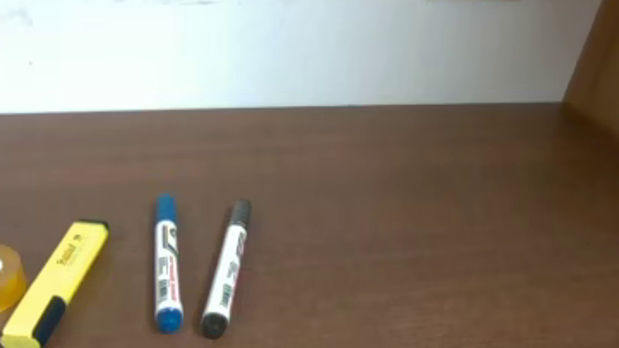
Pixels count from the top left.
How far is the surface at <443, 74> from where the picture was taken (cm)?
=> About 67.6 cm from the camera.
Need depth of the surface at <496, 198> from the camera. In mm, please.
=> Close to 507 mm.
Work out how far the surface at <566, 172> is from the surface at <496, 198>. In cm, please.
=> 11.3 cm or so.
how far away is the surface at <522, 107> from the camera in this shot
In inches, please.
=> I'd estimate 28.3 in.
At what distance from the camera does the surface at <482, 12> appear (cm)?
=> I'd estimate 64.6 cm.
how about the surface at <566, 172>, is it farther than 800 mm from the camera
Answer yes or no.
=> No
